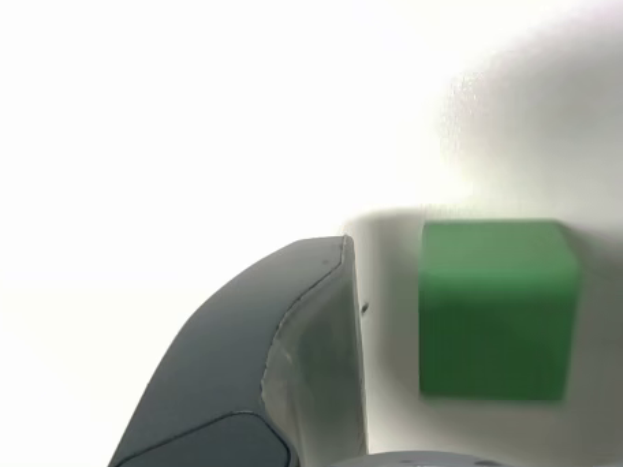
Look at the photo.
**Question:** How far off is the green cube at x=499, y=283 from whoever took this picture?
**Answer:** 13.2 cm.

**Question:** What width must the gripper clear to close on the green cube at x=499, y=283?
**Answer:** 3.9 cm.

